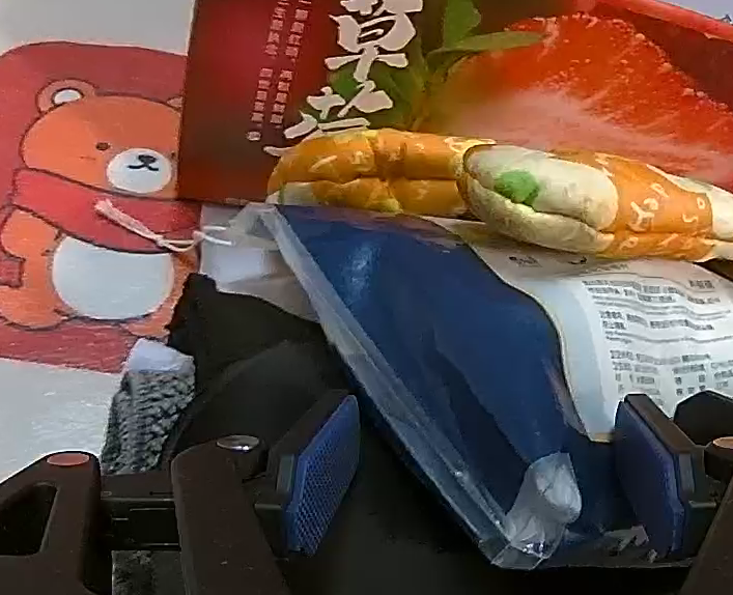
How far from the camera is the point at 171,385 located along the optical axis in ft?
0.611

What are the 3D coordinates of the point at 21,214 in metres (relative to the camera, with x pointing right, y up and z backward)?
(-0.136, 0.030, -0.282)

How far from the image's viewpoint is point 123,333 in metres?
0.264

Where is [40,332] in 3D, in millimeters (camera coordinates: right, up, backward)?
(-114, -14, -255)

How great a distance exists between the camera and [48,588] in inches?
2.70

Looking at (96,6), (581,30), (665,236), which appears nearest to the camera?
(665,236)

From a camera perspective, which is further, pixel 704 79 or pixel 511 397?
pixel 704 79

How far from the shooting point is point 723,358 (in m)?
0.178

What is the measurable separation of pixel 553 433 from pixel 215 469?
71 millimetres

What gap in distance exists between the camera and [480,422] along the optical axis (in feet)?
0.480

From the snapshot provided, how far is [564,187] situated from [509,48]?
0.338ft

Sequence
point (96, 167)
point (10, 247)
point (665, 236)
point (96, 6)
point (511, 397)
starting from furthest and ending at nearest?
point (96, 6) > point (96, 167) > point (10, 247) > point (665, 236) > point (511, 397)

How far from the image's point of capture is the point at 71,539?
0.080m

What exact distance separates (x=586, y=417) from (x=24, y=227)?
0.224 meters

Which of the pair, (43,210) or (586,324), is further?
(43,210)

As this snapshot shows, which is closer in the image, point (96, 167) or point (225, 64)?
point (225, 64)

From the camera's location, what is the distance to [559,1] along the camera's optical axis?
0.240 meters

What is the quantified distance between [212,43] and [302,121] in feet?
0.151

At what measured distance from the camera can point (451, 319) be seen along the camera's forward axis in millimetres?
161

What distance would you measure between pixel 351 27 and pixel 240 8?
0.038m

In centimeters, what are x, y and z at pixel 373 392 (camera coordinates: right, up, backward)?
(0.1, -2.0, -16.0)

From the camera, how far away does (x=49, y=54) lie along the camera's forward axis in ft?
1.122

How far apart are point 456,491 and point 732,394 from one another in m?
0.081
